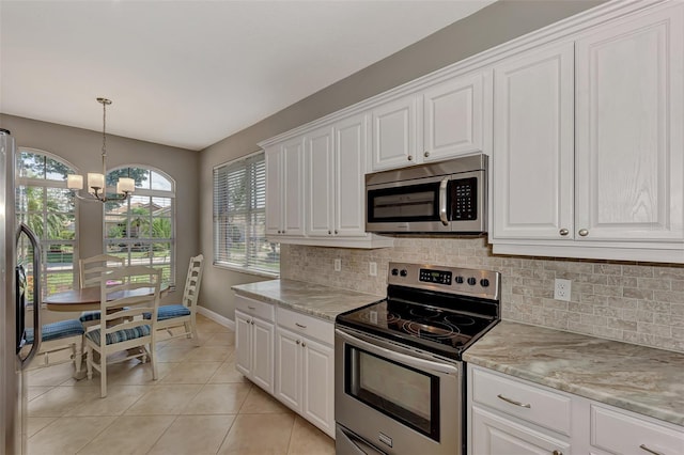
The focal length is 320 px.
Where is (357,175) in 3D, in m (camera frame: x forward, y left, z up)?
(2.29, -0.11, 0.37)

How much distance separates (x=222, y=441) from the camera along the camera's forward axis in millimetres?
2205

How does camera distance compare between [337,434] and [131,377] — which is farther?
[131,377]

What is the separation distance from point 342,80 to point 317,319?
211 cm

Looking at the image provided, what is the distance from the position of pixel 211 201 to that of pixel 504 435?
15.9 feet

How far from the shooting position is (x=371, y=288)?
2.59m

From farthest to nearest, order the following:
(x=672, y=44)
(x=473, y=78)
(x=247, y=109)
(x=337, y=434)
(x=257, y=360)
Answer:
(x=247, y=109) > (x=257, y=360) > (x=337, y=434) > (x=473, y=78) > (x=672, y=44)

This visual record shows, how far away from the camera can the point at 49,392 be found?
2809mm

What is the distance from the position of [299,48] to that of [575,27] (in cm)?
174

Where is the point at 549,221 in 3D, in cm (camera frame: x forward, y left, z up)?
(146, -94, 3)

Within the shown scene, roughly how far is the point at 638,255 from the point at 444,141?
1003mm

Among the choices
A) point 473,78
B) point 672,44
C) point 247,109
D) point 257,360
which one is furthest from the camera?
point 247,109

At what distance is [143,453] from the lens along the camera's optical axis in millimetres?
2080

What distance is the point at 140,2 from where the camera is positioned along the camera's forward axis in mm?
1930

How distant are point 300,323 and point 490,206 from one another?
1441mm

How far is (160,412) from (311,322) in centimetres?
150

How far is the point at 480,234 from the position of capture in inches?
67.2

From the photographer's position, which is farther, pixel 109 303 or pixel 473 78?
pixel 109 303

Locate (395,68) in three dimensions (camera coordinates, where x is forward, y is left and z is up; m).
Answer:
(2.51, -0.42, 1.24)

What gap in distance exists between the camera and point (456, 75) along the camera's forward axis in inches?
69.3

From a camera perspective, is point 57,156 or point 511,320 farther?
point 57,156

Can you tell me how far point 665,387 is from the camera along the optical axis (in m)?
1.11

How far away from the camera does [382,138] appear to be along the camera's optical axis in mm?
2137
